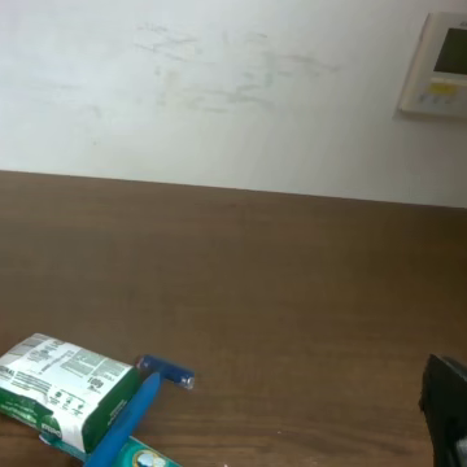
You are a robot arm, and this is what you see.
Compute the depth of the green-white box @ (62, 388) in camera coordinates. Around 24.8 cm.
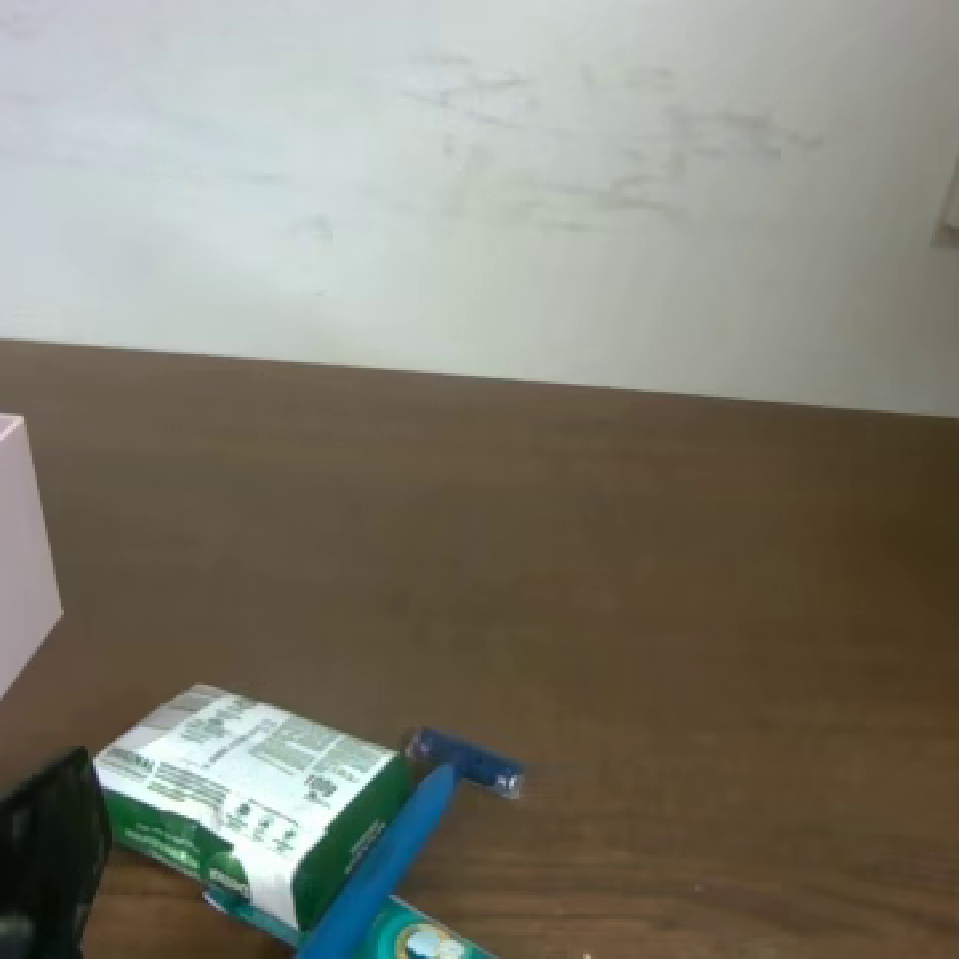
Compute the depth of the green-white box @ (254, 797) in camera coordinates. Around 24.7 cm.
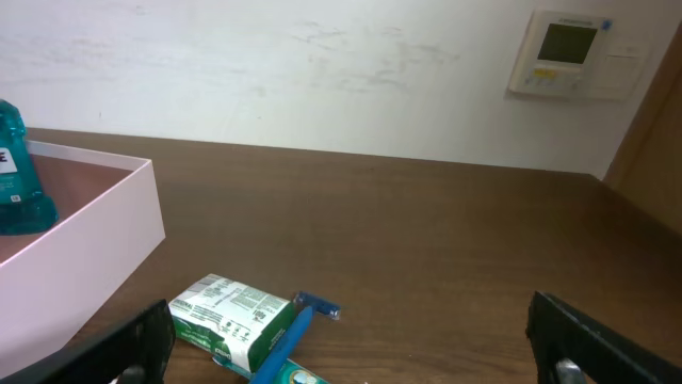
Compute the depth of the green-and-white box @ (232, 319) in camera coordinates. Around 24.7 cm.
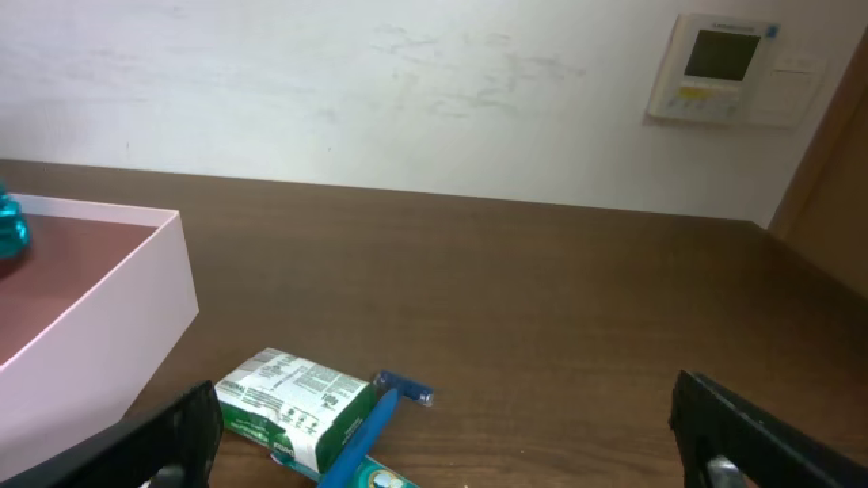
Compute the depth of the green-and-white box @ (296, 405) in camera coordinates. Around 24.8 cm.
